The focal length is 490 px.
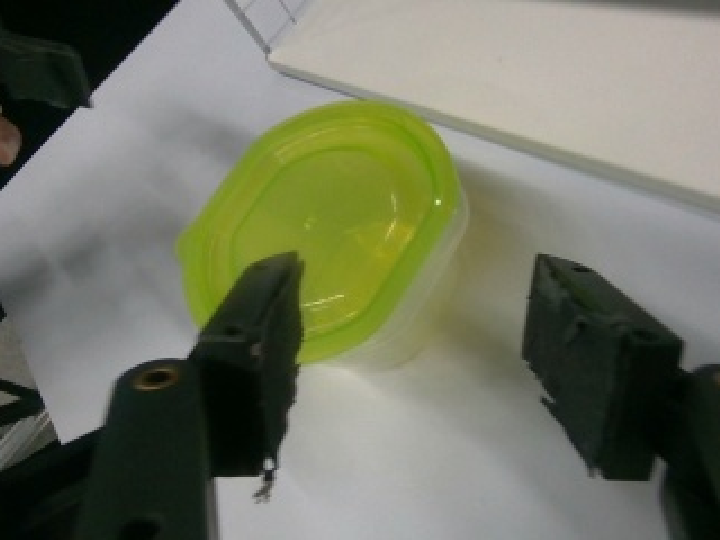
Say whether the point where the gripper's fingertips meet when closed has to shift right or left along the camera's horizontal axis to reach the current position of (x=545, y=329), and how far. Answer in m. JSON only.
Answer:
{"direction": "right", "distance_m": 0.026}

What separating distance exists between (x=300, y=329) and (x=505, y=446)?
0.323 ft

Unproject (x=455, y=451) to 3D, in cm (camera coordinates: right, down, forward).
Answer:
(3.3, 6.3, 17.0)

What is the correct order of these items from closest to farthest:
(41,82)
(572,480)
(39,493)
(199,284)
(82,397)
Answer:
(39,493) < (572,480) < (199,284) < (41,82) < (82,397)

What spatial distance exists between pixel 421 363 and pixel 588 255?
0.075 m

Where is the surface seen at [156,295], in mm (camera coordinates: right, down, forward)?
(-118, 15, 284)

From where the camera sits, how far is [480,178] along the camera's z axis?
21.9 cm

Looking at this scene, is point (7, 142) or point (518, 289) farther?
point (7, 142)

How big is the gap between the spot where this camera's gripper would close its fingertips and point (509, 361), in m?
0.082

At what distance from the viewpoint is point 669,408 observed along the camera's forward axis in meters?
0.071

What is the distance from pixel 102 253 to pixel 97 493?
1.046 feet

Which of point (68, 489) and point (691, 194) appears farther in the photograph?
point (691, 194)

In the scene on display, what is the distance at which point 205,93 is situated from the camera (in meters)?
0.371

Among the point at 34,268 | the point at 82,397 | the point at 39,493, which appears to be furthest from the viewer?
the point at 34,268

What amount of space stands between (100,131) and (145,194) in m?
0.131

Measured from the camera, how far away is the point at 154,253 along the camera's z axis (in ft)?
1.000

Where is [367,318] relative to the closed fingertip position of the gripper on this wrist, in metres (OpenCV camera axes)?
(-0.008, 0.007, 0.027)

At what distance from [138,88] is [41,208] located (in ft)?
0.428

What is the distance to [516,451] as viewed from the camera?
16.2 cm

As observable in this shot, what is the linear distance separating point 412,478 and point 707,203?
13.8 cm

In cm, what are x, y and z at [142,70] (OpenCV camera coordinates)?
(-19.6, -18.0, 44.2)

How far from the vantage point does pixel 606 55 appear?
202 millimetres

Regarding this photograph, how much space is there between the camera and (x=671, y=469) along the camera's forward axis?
0.226ft

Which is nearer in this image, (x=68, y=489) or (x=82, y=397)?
(x=68, y=489)

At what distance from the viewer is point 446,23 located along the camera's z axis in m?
0.259

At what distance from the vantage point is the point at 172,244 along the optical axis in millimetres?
301

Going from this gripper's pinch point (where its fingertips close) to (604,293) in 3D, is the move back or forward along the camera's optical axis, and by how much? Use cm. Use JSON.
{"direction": "back", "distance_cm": 2.9}
